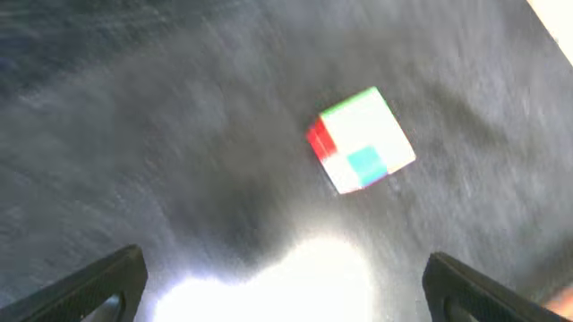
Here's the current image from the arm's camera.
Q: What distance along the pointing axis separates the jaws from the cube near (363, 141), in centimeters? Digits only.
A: 12.2
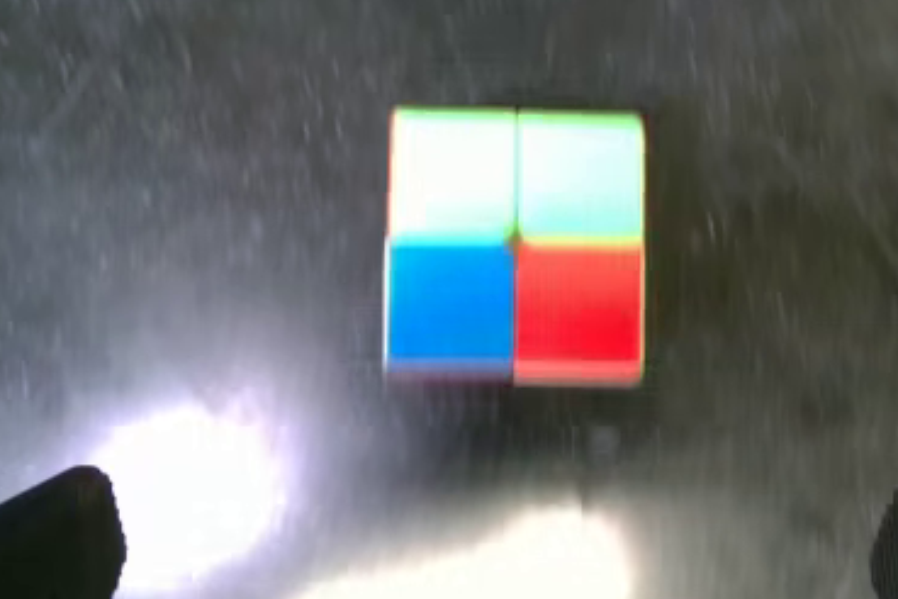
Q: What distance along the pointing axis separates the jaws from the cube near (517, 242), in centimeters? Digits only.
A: 6.7
